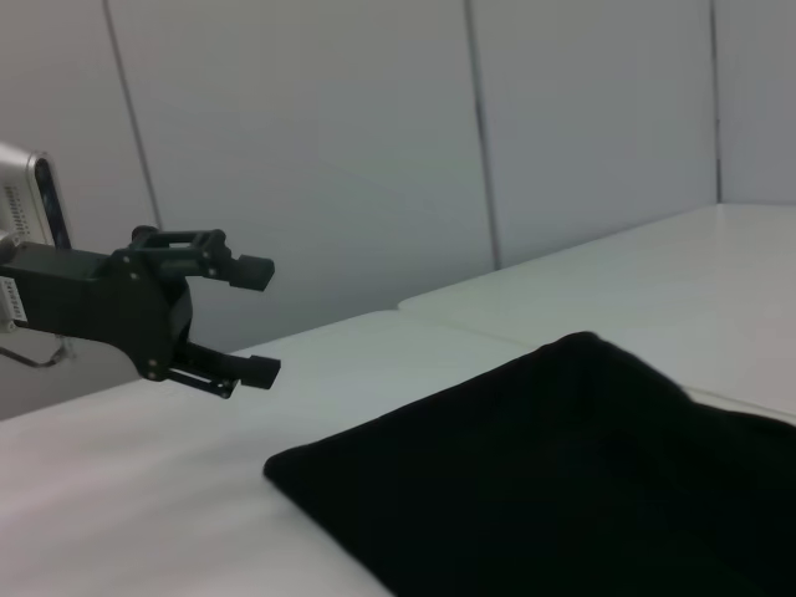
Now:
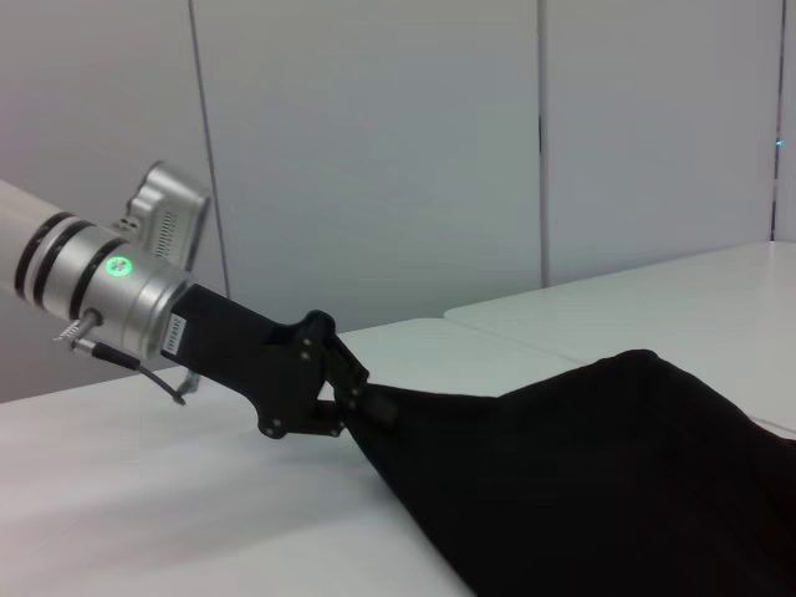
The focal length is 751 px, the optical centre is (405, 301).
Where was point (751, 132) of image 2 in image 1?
[690, 97]
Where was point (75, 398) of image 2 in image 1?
[19, 429]
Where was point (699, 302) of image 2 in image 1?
[647, 274]
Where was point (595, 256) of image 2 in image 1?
[545, 234]
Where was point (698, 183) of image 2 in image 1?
[641, 153]
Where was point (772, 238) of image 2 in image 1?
[720, 199]
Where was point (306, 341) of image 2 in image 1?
moved
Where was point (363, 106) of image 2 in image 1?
[297, 102]
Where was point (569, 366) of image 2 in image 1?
[518, 351]
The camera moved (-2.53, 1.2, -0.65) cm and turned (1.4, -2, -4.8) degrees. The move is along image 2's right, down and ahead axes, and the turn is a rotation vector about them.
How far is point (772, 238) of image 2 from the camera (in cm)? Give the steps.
Same point in image 1: (720, 199)
Lens distortion: small
With the camera's turn undone = (720, 199) rotated by (-1.4, 2, 4.8) degrees = (757, 244)
Parallax in x = 757 - 772 = -15 px
Pixels from centre = 757 - 405 = 352 px
Depth = (focal length * move right - pixels from centre * move ahead) / parallax = (751 * (-2.53) - 352 * (-0.65)) / (-15) = (-1900.03 - (-228.8)) / (-15) = -1671.23 / (-15) = 111.4 cm
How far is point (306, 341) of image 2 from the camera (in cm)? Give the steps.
Same point in image 1: it moved, so can't triangulate
Depth: about 43.5 cm
